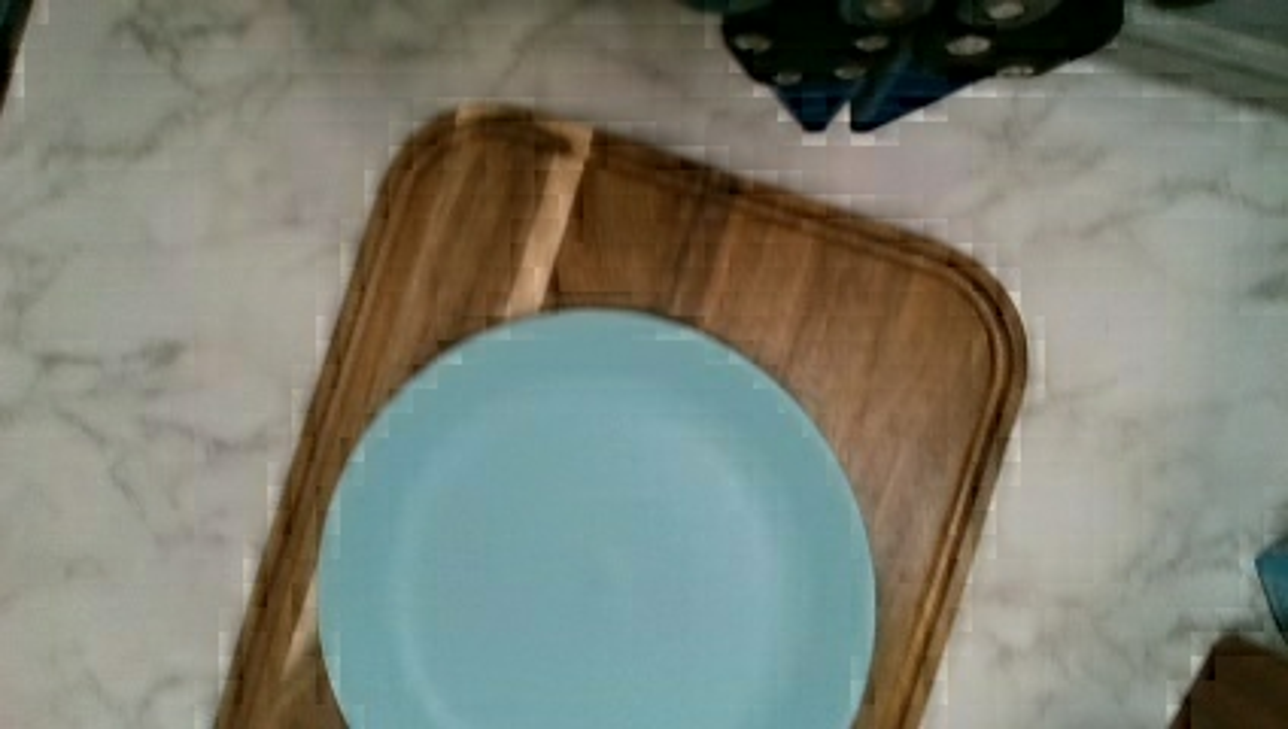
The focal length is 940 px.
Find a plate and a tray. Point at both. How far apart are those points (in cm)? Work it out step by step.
Plate: at (596, 569), depth ≈ 44.2 cm
Tray: at (539, 217), depth ≈ 44.7 cm
Difference in the image plane ≈ 16.9 cm
Depth difference = 44.7 - 44.2 = 0.5 cm
Total distance = √(difference in the image plane² + depth difference²) = √(16.9² + 0.5²) = 16.9 cm
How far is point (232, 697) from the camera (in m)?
0.462
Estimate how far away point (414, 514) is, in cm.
44.1
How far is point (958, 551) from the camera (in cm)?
43.4
